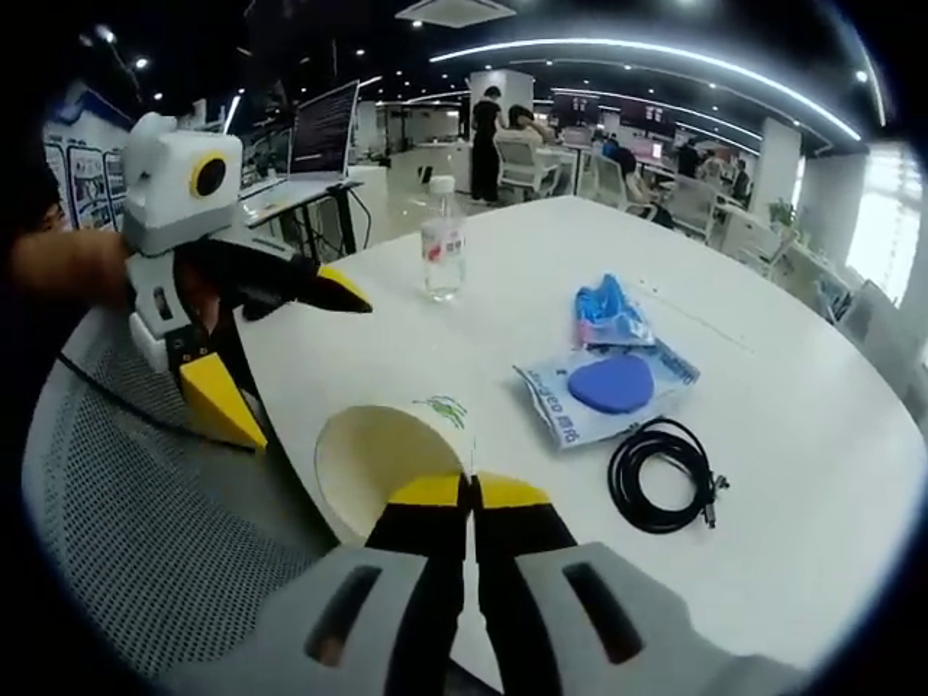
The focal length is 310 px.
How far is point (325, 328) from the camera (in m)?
0.39
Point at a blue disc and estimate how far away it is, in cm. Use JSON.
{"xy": [614, 384], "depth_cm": 29.9}
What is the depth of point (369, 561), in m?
0.05
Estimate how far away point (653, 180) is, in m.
2.45
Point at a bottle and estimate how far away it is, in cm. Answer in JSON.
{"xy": [442, 231], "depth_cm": 37.4}
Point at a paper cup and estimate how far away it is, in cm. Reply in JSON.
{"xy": [374, 448], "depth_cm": 12.1}
